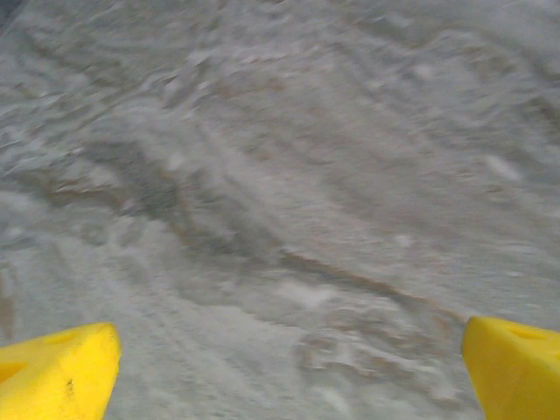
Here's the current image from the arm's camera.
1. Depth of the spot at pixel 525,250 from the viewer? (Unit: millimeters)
I'd estimate 254 millimeters.
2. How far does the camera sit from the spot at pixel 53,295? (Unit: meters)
0.214 meters.
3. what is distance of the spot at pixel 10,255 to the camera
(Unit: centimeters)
About 22.1 centimeters from the camera.
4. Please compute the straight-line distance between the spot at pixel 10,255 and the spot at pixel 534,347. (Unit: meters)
Approximately 0.275 meters.
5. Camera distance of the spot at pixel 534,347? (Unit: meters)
Roughly 0.070 meters from the viewpoint.
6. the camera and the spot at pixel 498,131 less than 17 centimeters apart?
No.
